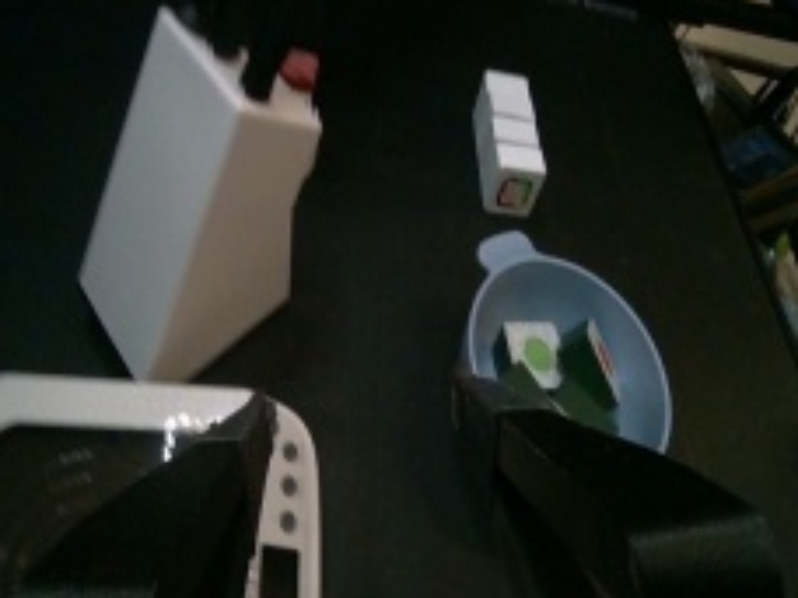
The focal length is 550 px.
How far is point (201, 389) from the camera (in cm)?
30.2
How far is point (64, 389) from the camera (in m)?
0.290
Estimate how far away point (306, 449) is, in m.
0.301
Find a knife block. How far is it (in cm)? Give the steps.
Position in the image: (190, 243)
Edges: (110, 180), (291, 235)
Apparent size = √((291 − 110)² + (235 − 180)²) = 189 px
Physical size ≈ 10.0 cm
Depth = focal length × physical size ÷ apparent size = 550 × 10.0 ÷ 189 = 29.1 cm
